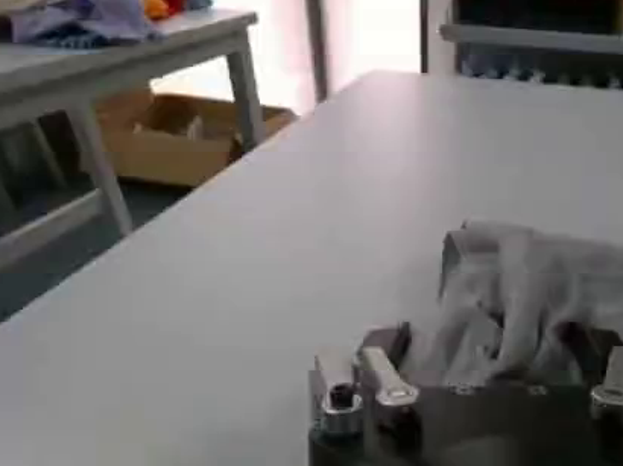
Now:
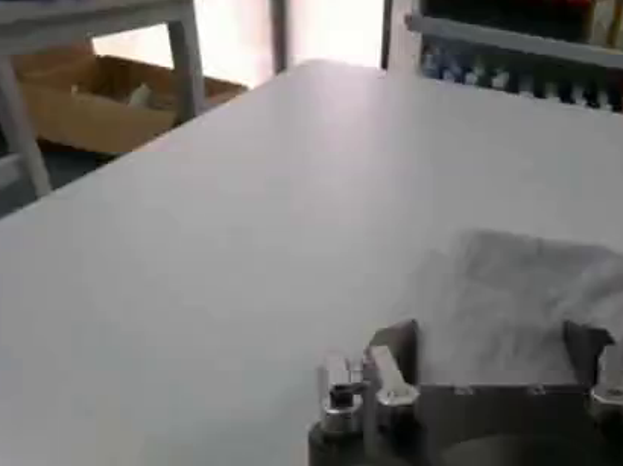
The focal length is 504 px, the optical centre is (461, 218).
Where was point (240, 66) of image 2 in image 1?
[285, 90]
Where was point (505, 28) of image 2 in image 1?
[537, 28]
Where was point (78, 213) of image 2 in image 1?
[198, 208]
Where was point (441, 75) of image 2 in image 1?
[478, 77]
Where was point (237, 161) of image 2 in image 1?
[318, 159]
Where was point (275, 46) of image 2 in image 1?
[316, 69]
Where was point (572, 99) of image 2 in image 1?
[608, 86]
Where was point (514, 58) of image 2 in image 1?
[548, 56]
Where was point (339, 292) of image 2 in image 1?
[424, 254]
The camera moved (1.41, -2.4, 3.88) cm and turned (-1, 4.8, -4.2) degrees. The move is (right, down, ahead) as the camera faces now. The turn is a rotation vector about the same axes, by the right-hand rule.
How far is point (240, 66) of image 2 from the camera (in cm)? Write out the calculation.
Same point in image 1: (285, 90)
Lens distortion: small
Corrected for the turn = (285, 90) rotated by (1, -4.8, 4.2) degrees = (246, 62)
Parallax in x = 246 - 240 = 6 px, too small to triangulate
Estimated depth ≈ 213.4 cm
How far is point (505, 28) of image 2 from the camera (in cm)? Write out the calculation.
Same point in image 1: (537, 28)
Lens distortion: small
Corrected for the turn = (537, 28) rotated by (1, -4.8, 4.2) degrees = (509, 24)
Parallax in x = 509 - 505 = 4 px, too small to triangulate
Estimated depth ≈ 122.9 cm
